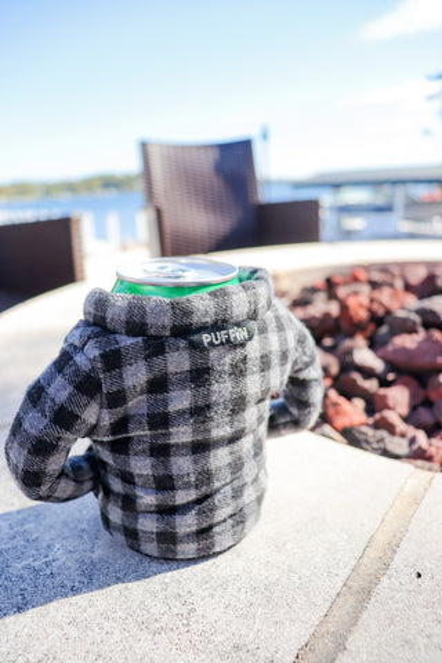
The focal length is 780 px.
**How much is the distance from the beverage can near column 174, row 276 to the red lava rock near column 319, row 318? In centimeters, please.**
35.6 centimeters

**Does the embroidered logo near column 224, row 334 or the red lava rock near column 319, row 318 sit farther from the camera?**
the red lava rock

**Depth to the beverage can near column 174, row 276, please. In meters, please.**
0.348 meters

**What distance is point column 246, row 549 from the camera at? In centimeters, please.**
38.4 centimeters

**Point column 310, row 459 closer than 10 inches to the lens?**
no

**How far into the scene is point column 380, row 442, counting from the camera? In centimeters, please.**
50.4 centimeters

